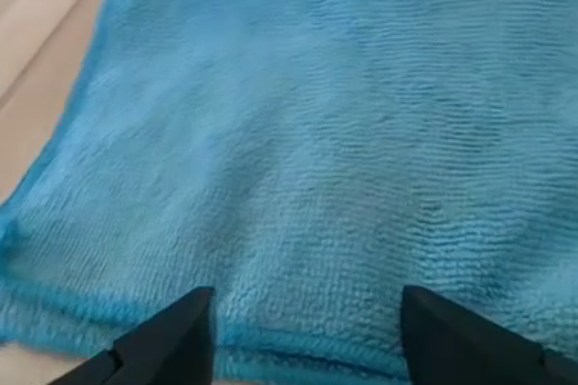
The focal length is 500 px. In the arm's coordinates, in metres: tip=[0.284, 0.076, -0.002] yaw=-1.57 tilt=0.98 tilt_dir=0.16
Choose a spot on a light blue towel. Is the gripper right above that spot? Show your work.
Light blue towel: pixel (435, 115)
Spot straight below the gripper: (310, 307)
Error right in the picture ≈ 0.037 m
Error up in the picture ≈ 0.053 m
Picture right, in the arm's axes = (cos(yaw), sin(yaw)) = (cos(-1.57), sin(-1.57)) = (0.001, -1.000)
Picture up, in the arm's axes = (-sin(yaw), cos(yaw)) = (1.000, 0.001)
Move = error right * picture right + error up * picture up = 0.037 * (0.001, -1.000) + 0.053 * (1.000, 0.001) = (0.053, -0.037) m
Target = tip + move = (0.284, 0.076) + (0.053, -0.037) = (0.337, 0.039) m
Distance to move = sqrt(0.053^2 + (-0.037)^2) = 0.065 m
Lined up (within 0.02 m)? 0.065 >= 0.02, so no
